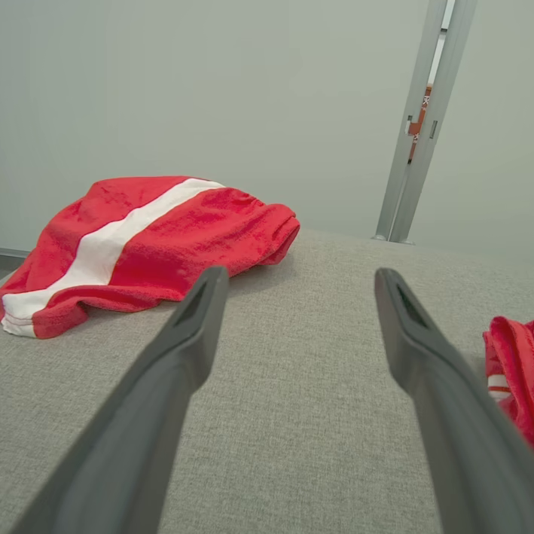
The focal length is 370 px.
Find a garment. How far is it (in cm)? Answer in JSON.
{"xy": [129, 243], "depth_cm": 30.9}
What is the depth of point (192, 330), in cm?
8.0
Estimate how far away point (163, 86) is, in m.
0.738
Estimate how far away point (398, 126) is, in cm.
74.0
